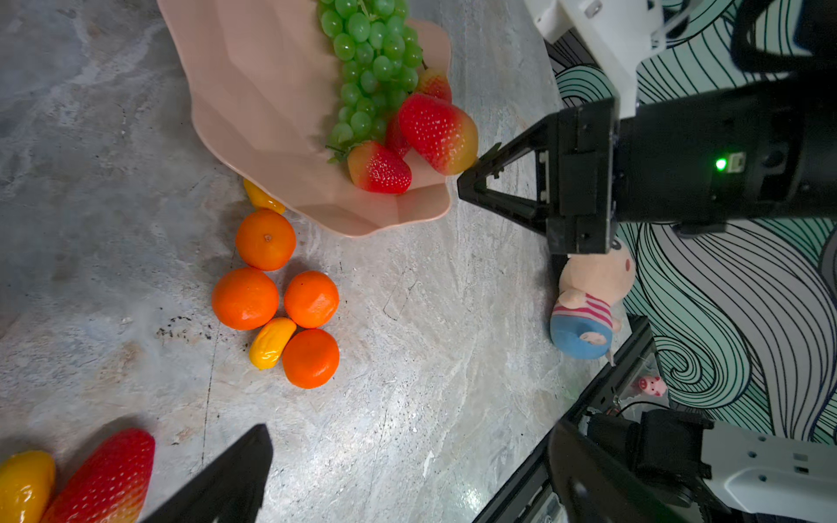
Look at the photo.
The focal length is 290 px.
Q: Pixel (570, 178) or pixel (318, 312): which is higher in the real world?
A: pixel (570, 178)
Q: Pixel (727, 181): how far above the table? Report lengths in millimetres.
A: 240
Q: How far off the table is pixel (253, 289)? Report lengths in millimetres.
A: 30
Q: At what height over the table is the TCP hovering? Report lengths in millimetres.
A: 181
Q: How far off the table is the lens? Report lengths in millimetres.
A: 268
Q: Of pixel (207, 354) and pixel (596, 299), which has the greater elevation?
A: pixel (596, 299)
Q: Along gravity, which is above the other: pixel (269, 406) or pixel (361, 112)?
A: pixel (361, 112)
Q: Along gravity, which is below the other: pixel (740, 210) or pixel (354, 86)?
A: pixel (354, 86)
